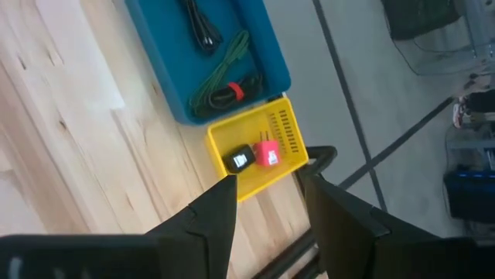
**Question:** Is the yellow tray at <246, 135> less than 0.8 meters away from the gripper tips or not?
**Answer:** Yes

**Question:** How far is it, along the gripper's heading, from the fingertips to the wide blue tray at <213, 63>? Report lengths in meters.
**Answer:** Approx. 0.327 meters.

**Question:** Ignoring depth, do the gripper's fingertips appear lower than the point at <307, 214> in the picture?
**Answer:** No.

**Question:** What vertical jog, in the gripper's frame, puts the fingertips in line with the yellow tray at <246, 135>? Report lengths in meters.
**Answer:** You'd move 0.083 meters down.

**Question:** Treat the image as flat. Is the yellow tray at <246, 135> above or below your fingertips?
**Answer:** The yellow tray at <246, 135> appears above the fingertips in the image.

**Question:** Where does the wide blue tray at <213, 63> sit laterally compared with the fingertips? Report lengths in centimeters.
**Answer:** Roughly 7.1 centimeters left.

